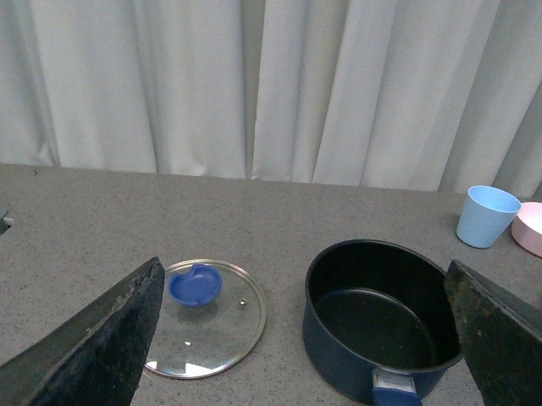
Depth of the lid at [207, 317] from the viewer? Somewhere near 41.1 cm.
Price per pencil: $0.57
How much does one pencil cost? $0.57
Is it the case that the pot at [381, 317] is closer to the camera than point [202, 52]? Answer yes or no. Yes.
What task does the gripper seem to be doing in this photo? It seems to be handling a pot and its lid, perhaps to put the lid on or after taking it off.
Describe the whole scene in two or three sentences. A dark, empty pot and a round see-through lid with a blue knob sit on a grey surface, with dark gripper fingers at both sides of the view. A light blue cup and a pink cup stand near the back on the right. A pale curtain hangs behind everything.
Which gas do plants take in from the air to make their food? Carbon dioxide
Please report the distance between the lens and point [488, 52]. Point [488, 52] sits about 58.5 cm away.
